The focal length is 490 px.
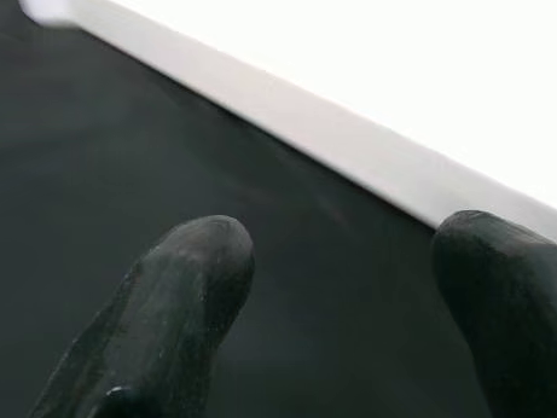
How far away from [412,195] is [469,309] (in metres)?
0.113

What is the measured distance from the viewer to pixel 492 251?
7.7 centimetres

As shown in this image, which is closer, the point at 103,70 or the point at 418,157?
the point at 418,157

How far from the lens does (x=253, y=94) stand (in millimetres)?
247

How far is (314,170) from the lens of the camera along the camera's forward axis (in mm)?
233

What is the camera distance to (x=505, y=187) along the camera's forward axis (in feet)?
0.502

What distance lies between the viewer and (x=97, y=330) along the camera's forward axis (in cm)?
6.4

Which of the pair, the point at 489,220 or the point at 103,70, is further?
the point at 103,70

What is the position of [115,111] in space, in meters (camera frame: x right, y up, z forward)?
(-0.091, 0.054, 0.278)

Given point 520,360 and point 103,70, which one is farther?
point 103,70

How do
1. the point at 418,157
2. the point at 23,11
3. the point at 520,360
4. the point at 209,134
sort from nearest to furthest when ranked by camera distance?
the point at 520,360 < the point at 418,157 < the point at 209,134 < the point at 23,11

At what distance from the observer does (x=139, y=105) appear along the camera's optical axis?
282mm

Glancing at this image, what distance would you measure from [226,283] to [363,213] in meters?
0.133

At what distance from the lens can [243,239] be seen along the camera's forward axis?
3.86 inches

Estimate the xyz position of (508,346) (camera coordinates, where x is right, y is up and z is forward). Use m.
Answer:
(0.033, -0.020, 0.070)

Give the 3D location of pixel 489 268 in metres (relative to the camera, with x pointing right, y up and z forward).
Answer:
(0.034, -0.009, 0.077)

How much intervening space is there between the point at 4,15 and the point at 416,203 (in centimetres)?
36.3

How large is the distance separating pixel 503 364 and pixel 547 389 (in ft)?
0.033

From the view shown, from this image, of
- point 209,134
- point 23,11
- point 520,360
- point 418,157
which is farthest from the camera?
point 23,11

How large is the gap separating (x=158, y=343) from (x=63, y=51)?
0.334 meters

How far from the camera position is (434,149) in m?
0.173

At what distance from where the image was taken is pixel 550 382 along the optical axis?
6.1 cm

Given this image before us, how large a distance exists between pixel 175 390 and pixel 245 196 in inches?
6.33
